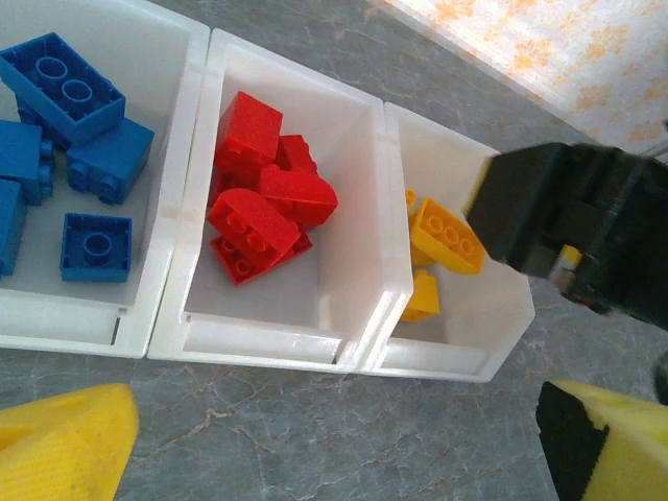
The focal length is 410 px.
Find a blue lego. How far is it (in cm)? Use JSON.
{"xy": [47, 75], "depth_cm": 20.9}
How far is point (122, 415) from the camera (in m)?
0.090
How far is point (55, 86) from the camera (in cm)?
20.4
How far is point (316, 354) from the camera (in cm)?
24.0
